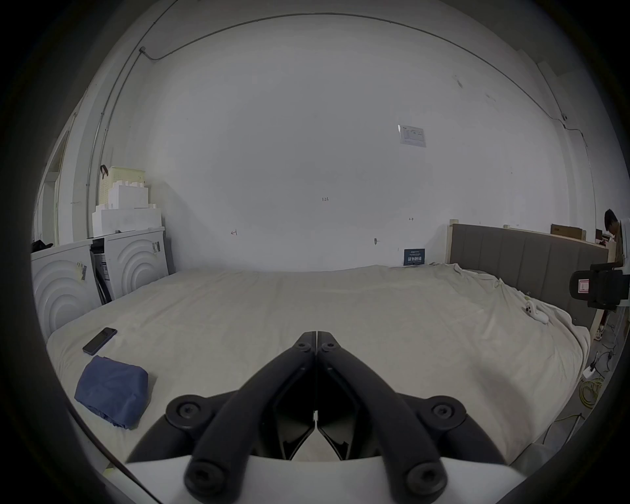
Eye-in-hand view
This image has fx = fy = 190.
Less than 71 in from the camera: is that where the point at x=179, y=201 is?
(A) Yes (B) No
A
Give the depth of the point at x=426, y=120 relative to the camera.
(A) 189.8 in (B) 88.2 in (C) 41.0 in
C
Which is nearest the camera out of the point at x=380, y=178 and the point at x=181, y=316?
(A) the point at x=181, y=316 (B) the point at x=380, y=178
A
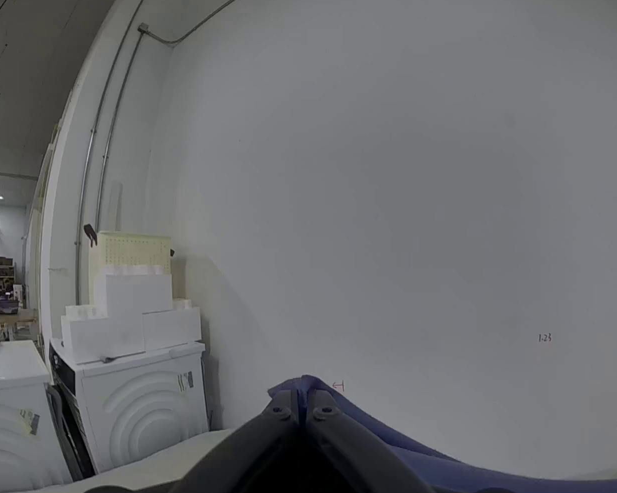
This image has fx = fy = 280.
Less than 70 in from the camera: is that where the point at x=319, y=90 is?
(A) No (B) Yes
B
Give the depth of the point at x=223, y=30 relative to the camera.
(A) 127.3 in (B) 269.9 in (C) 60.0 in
C
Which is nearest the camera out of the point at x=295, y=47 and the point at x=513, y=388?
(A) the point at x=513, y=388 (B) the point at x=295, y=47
A
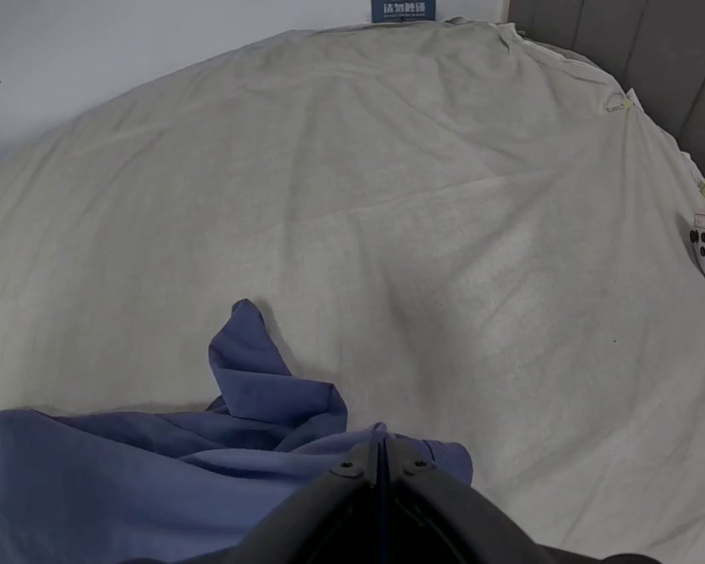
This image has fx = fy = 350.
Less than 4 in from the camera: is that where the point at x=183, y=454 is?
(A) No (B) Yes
A
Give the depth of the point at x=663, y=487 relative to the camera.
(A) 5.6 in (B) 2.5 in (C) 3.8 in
A
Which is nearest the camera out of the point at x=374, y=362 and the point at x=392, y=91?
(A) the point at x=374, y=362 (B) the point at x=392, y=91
A
